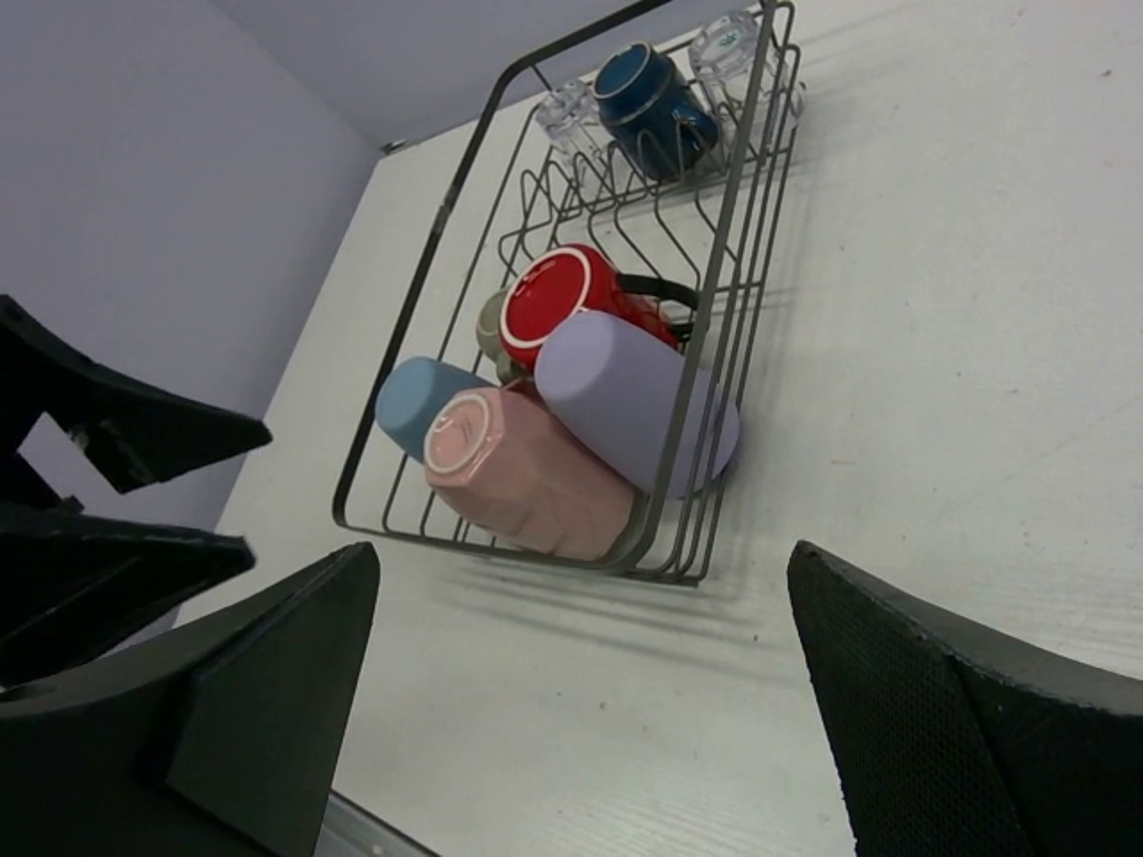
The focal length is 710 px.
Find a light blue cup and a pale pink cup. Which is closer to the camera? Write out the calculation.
Light blue cup: pixel (422, 384), depth: about 42.2 cm
Pale pink cup: pixel (506, 465), depth: about 35.8 cm
Compare the depths: 35.8 < 42.2
Answer: pale pink cup
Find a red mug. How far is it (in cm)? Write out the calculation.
Pixel: (574, 277)
Edge pixels: (500, 315), (684, 286)
Apparent size = sqrt((684 - 500)^2 + (315 - 286)^2) = 186 px
Real size: about 11.3 cm
Depth = focal length * real size / apparent size = 710 * 11.3 / 186 = 43.1 cm
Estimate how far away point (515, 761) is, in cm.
43.2
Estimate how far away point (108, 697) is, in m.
0.069
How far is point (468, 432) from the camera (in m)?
0.369
